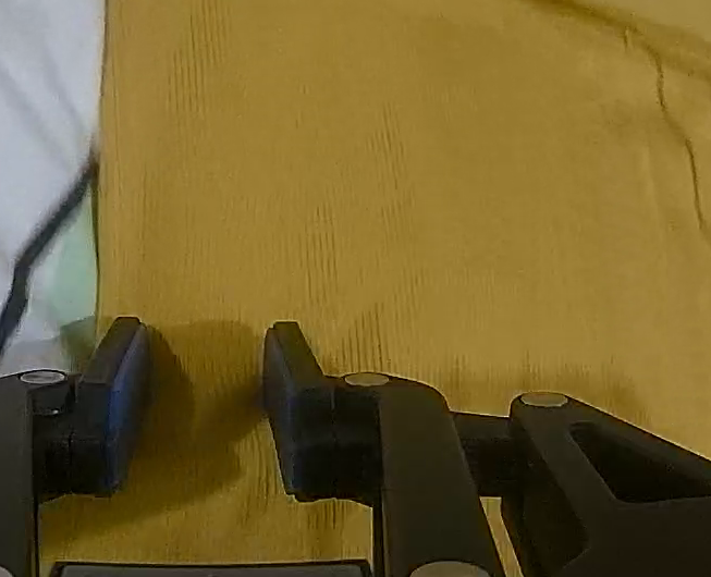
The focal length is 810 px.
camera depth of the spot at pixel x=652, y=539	2.8 inches
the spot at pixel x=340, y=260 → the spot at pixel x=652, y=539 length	4.7 inches
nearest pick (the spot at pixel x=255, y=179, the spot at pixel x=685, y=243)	The spot at pixel x=255, y=179
